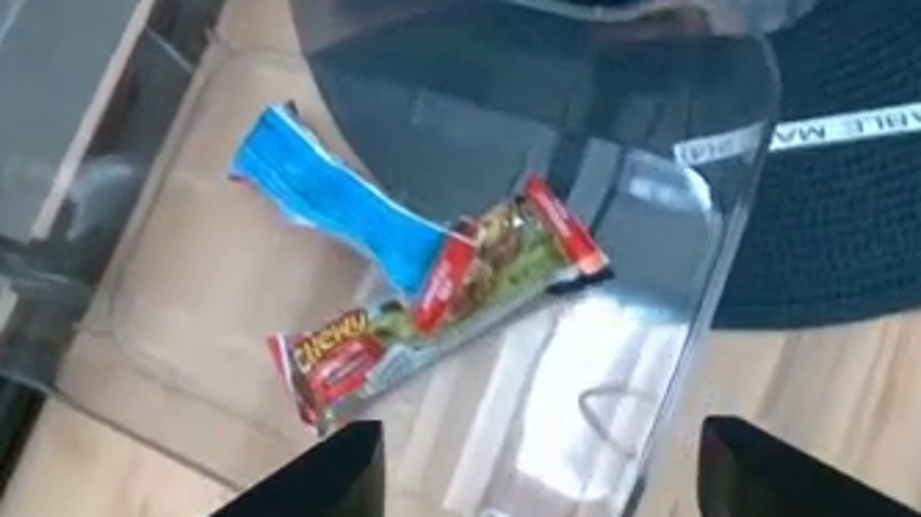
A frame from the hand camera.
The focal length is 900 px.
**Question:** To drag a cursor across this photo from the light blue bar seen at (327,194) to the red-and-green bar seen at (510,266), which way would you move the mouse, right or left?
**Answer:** Right

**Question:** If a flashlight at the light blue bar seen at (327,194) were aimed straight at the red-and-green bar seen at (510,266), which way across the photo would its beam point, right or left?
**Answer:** Right

